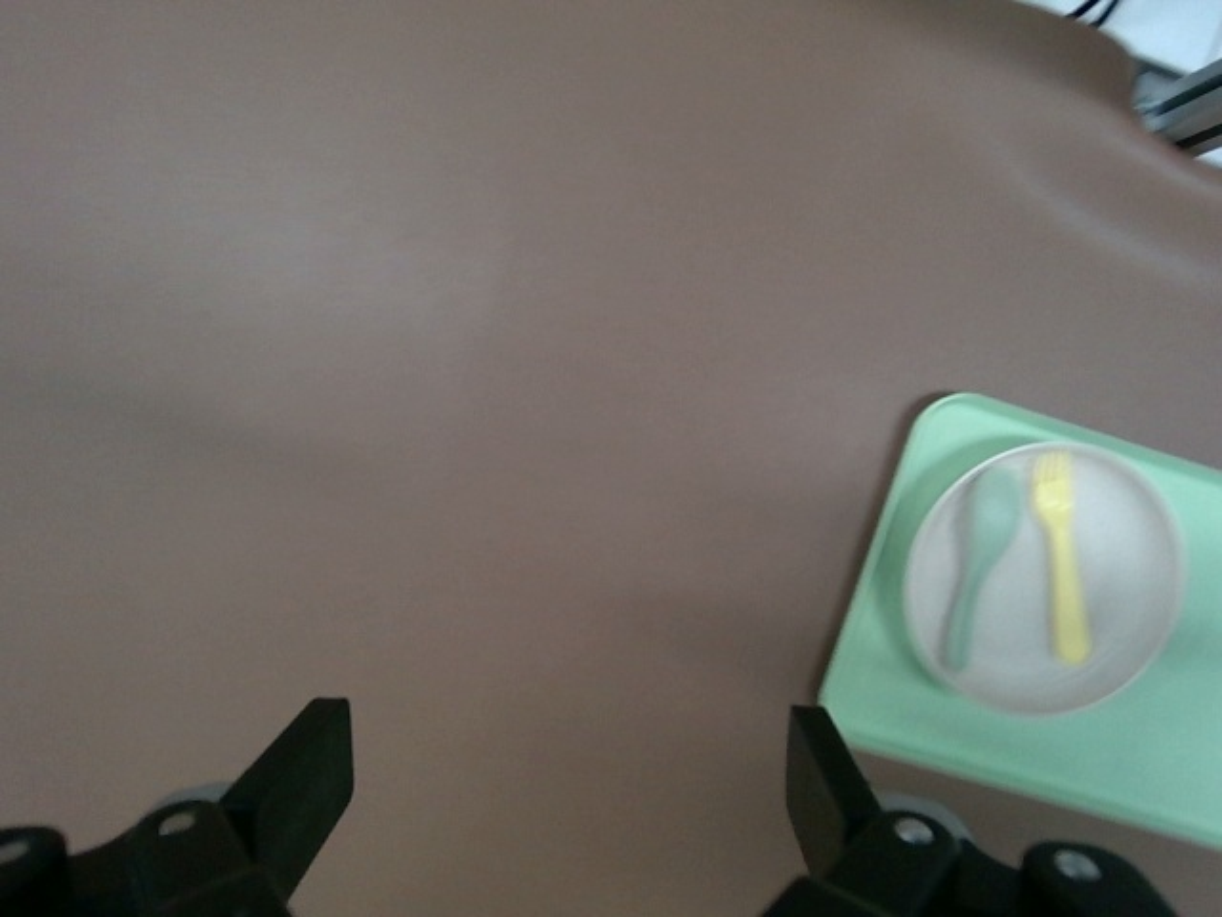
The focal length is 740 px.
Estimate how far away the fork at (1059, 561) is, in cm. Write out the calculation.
Real span ≈ 14.8 cm
Endpoints: (1048, 457), (1070, 663)
Span in pixels = √((1070 − 1048)² + (663 − 457)²) = 207 px
Distance = focal length × real span ÷ span in pixels = 740 × 14.8 ÷ 207 = 52.9 cm
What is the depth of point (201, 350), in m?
0.505
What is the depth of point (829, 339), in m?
0.519
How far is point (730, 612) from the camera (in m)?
0.536
